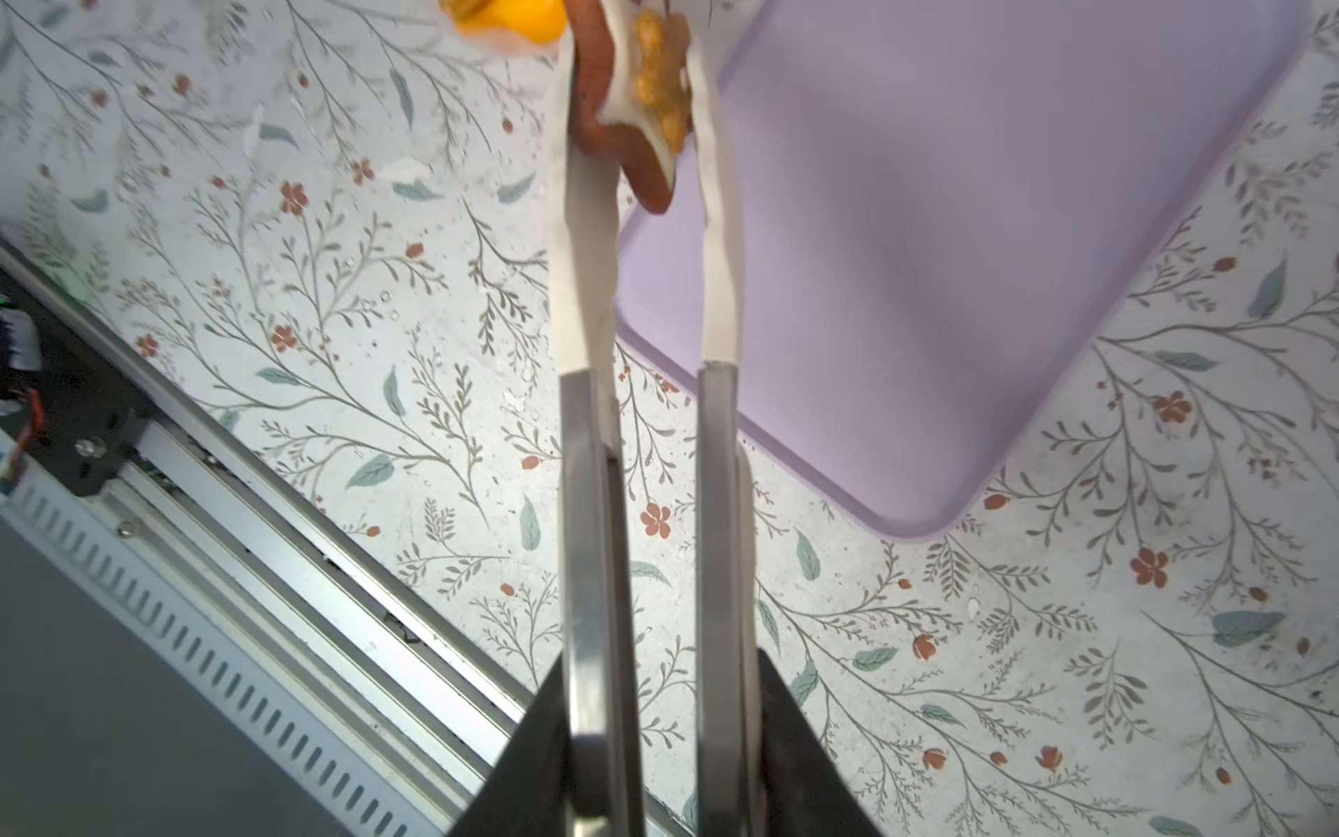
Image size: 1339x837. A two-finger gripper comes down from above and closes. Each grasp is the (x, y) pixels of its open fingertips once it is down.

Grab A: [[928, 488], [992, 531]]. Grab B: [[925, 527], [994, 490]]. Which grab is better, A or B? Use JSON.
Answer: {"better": "A", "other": "slips"}

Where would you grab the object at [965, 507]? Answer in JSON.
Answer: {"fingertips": [[941, 487], [982, 531]]}

